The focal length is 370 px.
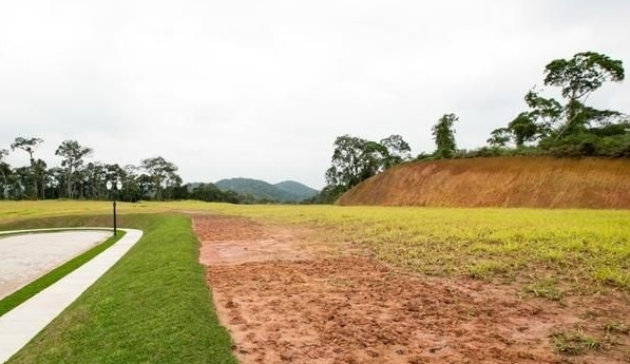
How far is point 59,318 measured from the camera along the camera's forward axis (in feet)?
22.1

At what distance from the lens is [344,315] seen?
20.9 feet

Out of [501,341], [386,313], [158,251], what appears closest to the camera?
[501,341]

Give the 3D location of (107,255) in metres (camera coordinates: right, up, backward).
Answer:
(-8.29, -2.95, -14.16)

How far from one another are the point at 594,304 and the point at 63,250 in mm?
19293

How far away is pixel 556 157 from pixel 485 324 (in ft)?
114

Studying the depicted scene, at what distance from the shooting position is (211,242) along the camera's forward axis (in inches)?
609

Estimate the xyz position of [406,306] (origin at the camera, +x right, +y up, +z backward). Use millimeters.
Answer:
(1604, -2227, -6826)

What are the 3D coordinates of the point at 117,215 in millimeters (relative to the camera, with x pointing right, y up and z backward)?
(-16797, -2898, -30311)

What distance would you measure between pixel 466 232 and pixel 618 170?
78.3 feet

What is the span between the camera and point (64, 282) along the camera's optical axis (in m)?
9.88

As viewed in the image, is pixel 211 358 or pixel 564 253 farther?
pixel 564 253

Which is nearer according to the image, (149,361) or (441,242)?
(149,361)

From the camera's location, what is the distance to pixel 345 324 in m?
5.97

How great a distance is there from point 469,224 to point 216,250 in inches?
443

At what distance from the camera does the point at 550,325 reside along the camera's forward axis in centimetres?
584

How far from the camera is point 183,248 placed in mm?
12448

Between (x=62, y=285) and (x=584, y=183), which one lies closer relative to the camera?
(x=62, y=285)

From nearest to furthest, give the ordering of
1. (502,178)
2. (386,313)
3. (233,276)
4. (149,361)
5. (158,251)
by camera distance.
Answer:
(149,361), (386,313), (233,276), (158,251), (502,178)

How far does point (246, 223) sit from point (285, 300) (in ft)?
58.2

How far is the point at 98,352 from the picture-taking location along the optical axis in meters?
4.82

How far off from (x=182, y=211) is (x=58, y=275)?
87.7 ft

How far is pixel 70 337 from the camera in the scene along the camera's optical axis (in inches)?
215
